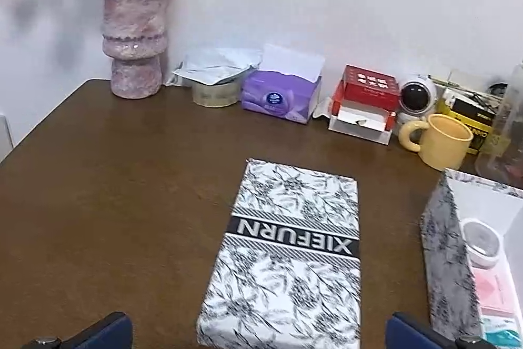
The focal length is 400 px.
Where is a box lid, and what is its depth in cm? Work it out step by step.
Position in the image: (291, 267)
Edge pixels: (218, 251), (360, 279)
Size in the image = sqrt((360 - 218)^2 + (279 - 251)^2) = 145 px
True size ≈ 15.4 cm
Depth = focal length * true size / size in the image = 400 * 15.4 / 145 = 42.5 cm
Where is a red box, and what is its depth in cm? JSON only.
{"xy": [367, 93], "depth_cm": 65.1}
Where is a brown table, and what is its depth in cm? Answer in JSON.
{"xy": [80, 209], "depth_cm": 49.1}
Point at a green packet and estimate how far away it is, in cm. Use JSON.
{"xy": [504, 330], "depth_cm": 38.1}
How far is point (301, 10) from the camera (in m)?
0.657
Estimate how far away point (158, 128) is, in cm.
65.0
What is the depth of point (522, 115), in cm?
54.8
